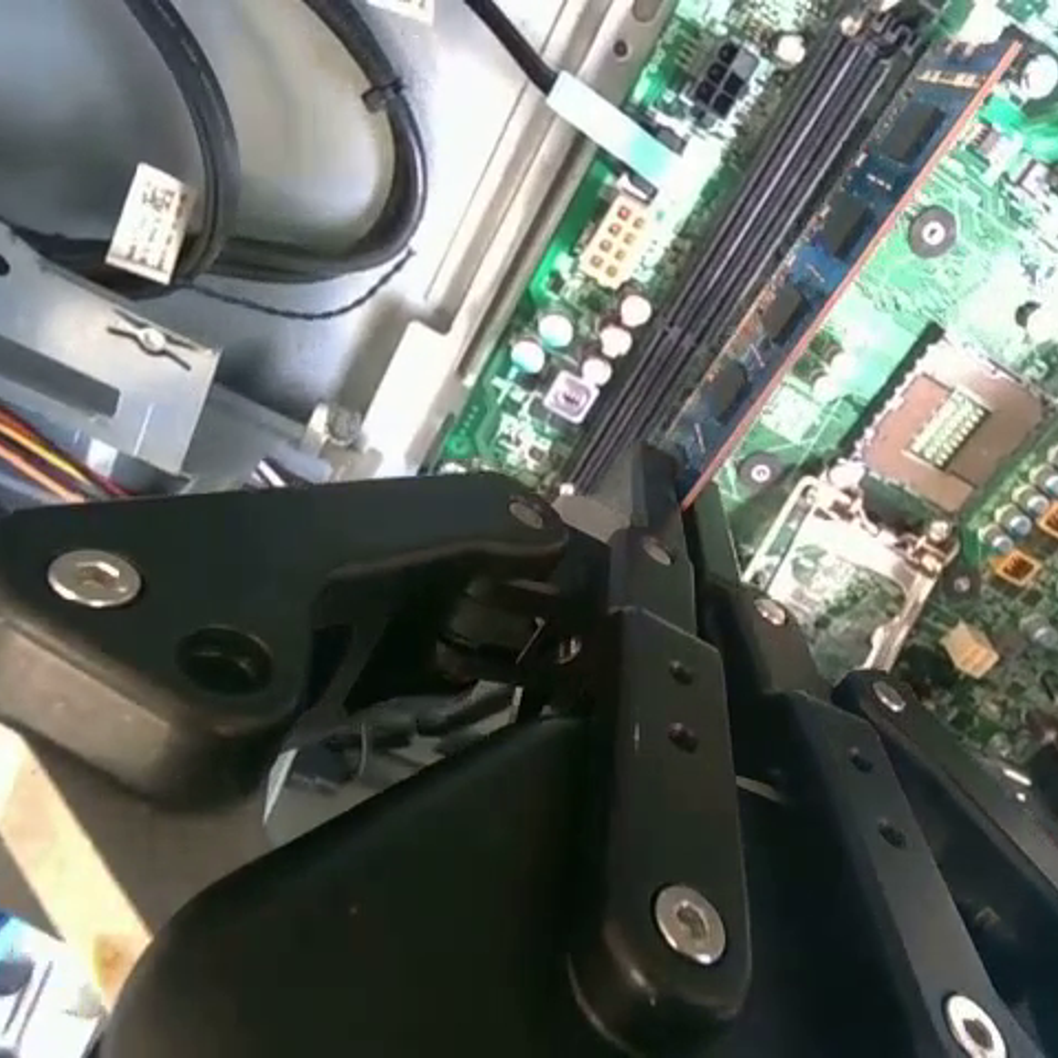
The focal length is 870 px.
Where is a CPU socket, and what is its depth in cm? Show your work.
Location: (951, 417)
Edges: (906, 488), (998, 368)
Size in the image = sqrt((998 - 906)^2 + (488 - 368)^2) = 151 px
Real size: about 4.0 cm
Distance from the camera = focal length * real size / size in the image = 870 * 4.0 / 151 = 23.0 cm
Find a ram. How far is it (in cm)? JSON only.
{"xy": [818, 278], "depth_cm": 14.1}
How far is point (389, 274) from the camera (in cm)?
22.3
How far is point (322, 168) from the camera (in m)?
0.22
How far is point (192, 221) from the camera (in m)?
0.20
